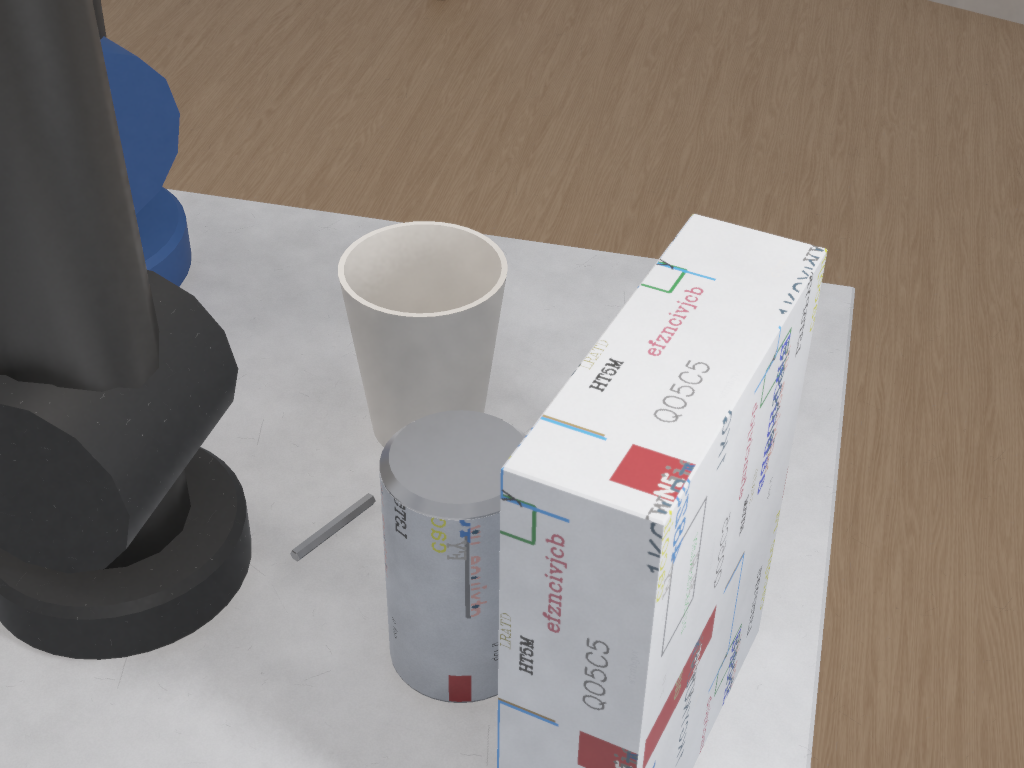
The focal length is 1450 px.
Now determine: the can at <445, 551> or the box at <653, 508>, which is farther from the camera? can
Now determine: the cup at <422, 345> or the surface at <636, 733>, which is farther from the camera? cup at <422, 345>
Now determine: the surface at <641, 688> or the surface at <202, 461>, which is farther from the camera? surface at <202, 461>
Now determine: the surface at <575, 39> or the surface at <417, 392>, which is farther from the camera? surface at <575, 39>
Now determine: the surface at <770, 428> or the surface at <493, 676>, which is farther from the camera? surface at <493, 676>
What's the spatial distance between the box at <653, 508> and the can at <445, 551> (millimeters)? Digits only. 167
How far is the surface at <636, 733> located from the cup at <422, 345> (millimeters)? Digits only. 273
